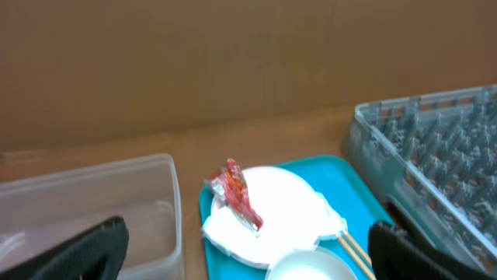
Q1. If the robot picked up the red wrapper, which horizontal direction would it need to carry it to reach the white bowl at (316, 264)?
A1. Right

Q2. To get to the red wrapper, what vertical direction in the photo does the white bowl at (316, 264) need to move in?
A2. Up

